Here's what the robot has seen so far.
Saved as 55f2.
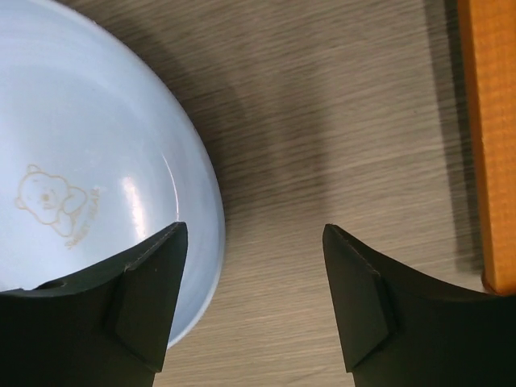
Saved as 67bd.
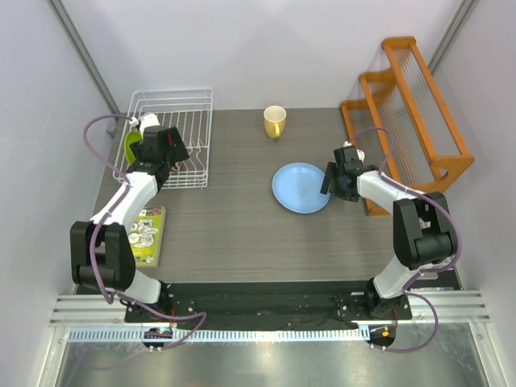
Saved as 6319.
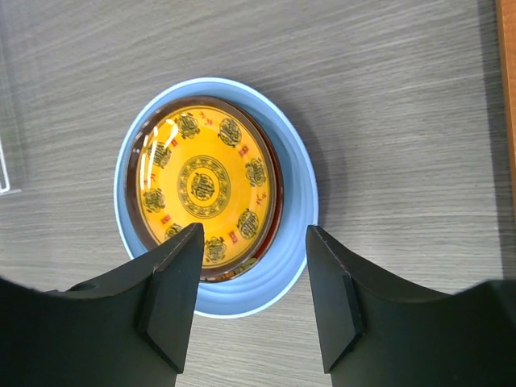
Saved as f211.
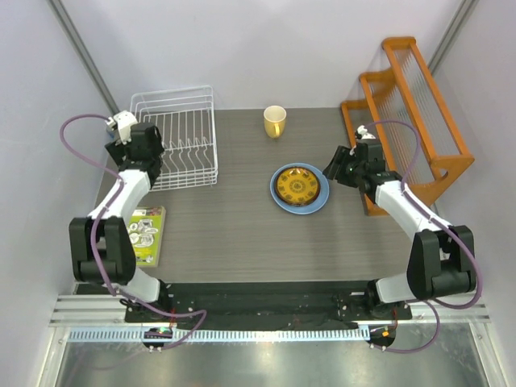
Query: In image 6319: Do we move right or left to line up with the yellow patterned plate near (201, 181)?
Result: Left
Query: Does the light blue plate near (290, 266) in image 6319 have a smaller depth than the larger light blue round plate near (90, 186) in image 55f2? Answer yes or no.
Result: No
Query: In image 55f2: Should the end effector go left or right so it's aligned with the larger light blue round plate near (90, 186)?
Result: Left
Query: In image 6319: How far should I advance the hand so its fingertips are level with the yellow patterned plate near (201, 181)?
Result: 99 mm
